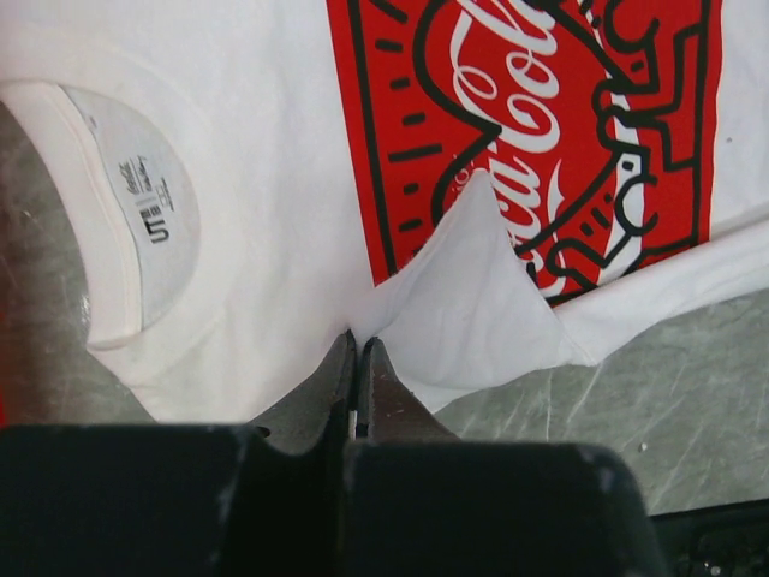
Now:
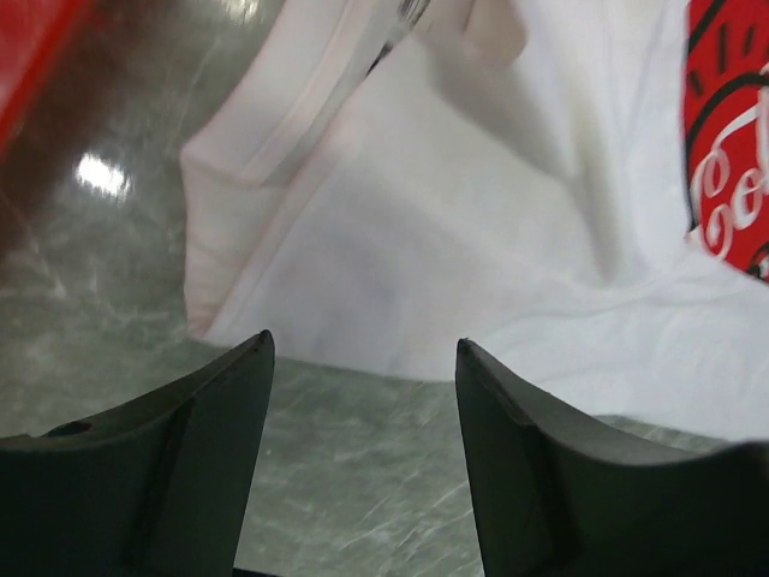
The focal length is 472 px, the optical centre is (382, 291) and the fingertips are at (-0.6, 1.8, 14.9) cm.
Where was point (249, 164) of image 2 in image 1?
[126, 325]
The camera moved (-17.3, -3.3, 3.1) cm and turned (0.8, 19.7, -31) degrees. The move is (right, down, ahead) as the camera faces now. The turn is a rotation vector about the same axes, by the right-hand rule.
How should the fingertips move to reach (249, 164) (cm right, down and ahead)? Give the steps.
Match in image 1: (126, 325)
Lens distortion: small
With the camera's turn undone = (126, 325) rotated by (-0.8, -19.7, 31) degrees = (-110, 112)
Shift in x = -110 - 249 = -359 px
Pixels from centre = -110 - 382 = -492 px
Depth = (focal length * move right - pixels from centre * move ahead) / shift = (472 * (-17.3) - (-492) * 3.1) / (-359) = (-8165.6 - (-1525.2)) / (-359) = -6640.4 / (-359) = 18.5 cm
Right of the camera = (x - centre x) * depth / focal length = (249 - 382) * 18.5 / 472 = -5.2 cm
Down from the camera = (y - centre y) * depth / focal length = (164 - 291) * 18.5 / 472 = -5.0 cm
From the fingertips = (right, down, depth) - fingertips = (-5.2, -5.0, 18.5) - (-0.6, 1.8, 14.9) = (-4.6, -6.8, 3.6) cm
Between the fingers? no
